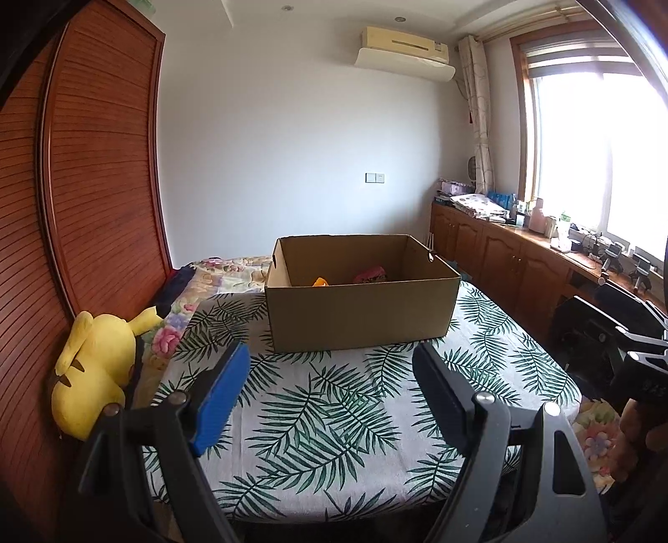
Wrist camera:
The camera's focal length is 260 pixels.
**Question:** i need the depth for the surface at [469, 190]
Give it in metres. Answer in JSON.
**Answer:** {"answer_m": 1.94}

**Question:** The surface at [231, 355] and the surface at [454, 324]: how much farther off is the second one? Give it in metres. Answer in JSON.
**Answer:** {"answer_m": 0.36}

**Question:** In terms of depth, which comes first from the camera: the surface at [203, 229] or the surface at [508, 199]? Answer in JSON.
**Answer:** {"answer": "surface at [508, 199]"}

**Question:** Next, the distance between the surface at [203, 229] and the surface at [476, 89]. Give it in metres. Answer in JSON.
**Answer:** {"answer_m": 2.68}

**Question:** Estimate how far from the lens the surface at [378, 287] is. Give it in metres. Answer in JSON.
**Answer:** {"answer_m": 0.36}

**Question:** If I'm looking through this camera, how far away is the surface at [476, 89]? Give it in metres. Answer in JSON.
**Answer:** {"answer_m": 1.46}

